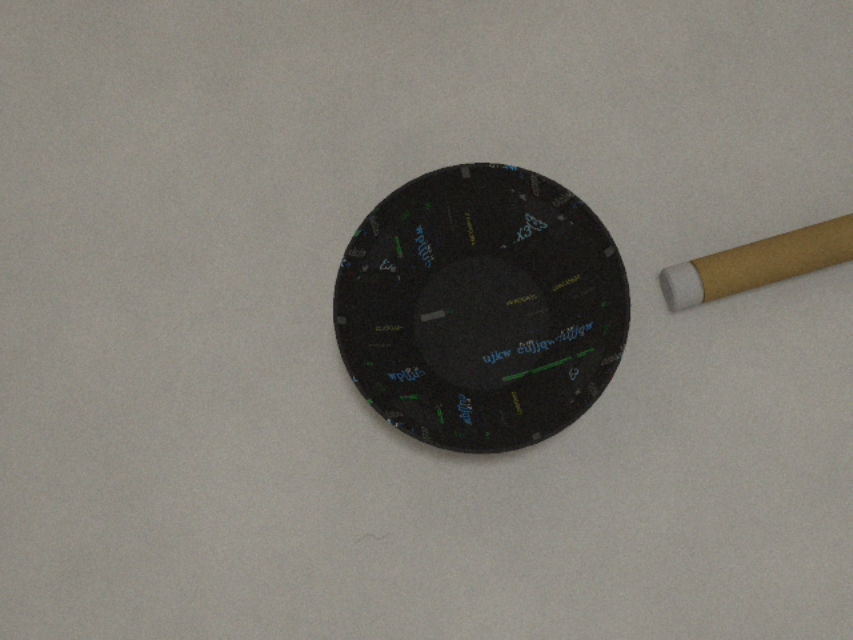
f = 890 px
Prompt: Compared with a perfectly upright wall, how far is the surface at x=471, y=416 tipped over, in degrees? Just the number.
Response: 37

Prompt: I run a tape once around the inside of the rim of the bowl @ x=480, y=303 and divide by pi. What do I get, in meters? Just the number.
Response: 0.09

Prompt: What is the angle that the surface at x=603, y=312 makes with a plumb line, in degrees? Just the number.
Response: 33

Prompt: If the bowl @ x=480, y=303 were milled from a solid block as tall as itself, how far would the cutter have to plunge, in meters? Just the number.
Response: 0.03

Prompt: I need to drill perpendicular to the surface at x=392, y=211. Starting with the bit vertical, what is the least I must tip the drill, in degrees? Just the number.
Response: 64

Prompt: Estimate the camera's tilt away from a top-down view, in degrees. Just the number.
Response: 11

